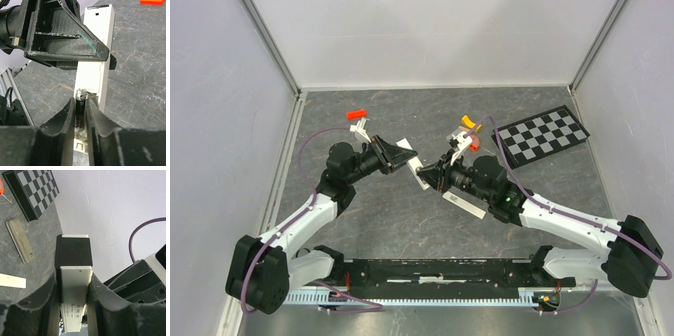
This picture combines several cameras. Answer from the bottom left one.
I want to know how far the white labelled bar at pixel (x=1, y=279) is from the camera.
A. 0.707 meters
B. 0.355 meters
B
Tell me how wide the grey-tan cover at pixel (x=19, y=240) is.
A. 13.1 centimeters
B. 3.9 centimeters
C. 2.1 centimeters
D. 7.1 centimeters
B
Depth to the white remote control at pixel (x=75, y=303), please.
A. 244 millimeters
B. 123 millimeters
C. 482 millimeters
B
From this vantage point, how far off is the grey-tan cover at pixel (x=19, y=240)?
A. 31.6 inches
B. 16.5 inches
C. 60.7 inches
B
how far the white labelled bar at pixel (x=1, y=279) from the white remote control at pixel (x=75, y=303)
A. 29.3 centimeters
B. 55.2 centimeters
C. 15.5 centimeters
A
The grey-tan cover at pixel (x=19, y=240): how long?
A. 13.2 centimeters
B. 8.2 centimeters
A
